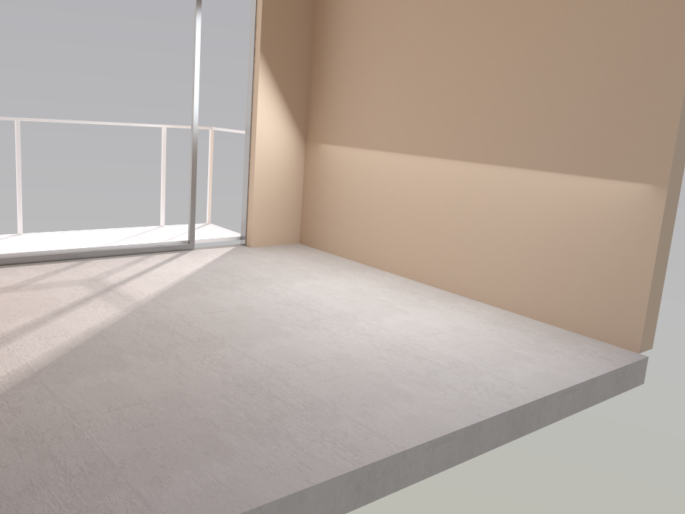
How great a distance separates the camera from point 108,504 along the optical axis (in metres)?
2.14

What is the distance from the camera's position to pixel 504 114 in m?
4.64

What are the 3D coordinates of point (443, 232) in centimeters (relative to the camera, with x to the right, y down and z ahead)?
(79, -19, 516)

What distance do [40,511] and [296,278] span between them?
3.25 meters

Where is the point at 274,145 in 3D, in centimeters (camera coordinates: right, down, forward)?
(-65, -106, 617)

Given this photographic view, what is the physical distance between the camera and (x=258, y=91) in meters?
5.94

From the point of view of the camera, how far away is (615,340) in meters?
4.16

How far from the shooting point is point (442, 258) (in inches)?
204

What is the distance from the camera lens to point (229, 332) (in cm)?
386

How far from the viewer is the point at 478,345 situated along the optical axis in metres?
3.96

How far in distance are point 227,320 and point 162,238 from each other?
87.8 inches

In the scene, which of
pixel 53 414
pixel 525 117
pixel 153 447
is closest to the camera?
pixel 153 447

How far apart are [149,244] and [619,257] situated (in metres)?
3.81

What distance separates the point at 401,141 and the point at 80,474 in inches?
151

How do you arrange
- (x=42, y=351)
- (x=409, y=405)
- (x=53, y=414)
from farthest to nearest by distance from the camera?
1. (x=42, y=351)
2. (x=409, y=405)
3. (x=53, y=414)

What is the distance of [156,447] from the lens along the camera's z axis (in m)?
2.52

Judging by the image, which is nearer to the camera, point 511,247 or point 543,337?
point 543,337

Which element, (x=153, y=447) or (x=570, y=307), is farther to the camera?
(x=570, y=307)

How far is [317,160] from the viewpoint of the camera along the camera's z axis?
629 centimetres

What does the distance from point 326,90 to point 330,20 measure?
2.06ft

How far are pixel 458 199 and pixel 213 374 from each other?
8.38 ft

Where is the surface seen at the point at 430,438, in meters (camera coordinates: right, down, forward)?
(0.37, 0.76, 2.77)

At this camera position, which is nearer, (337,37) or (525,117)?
(525,117)
